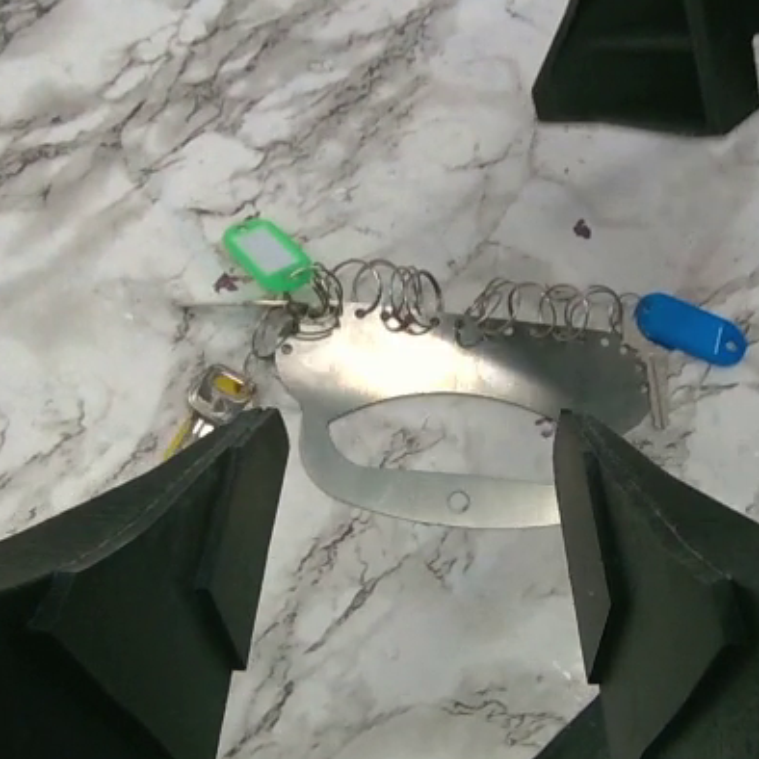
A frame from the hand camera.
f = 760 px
If the gripper shifted slightly right, as seen from its camera, would its distance to the green key tag near [262, 249] become smaller or larger?
a) larger b) smaller

a) larger

If the picture were mirrored vertically, on which side of the green key tag near [262, 249] would the blue-tagged key near [673, 324] show up, left or right?
a) right b) left

a) right

In the camera's view, shifting the gripper which way, right or left, would narrow the sideways gap to the blue-tagged key near [673, 324]?
a) right b) left

a) right

